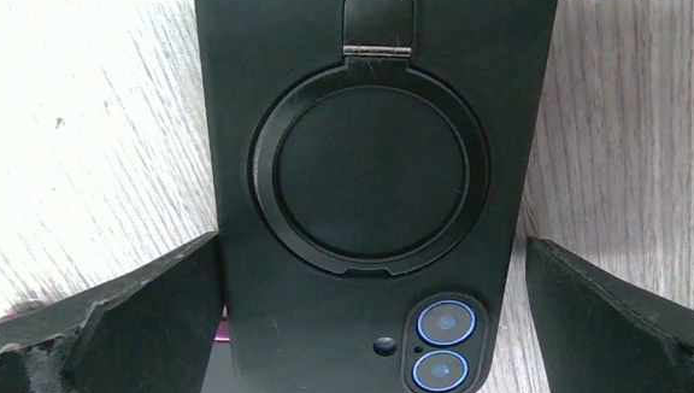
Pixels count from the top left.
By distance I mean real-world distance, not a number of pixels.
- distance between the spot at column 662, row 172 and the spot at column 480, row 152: 6 centimetres
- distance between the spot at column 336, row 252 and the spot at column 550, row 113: 6 centimetres
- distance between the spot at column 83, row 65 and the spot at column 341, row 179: 7 centimetres
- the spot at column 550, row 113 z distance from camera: 13 centimetres
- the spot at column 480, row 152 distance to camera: 12 centimetres
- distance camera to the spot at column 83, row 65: 13 centimetres
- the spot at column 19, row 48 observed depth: 13 centimetres
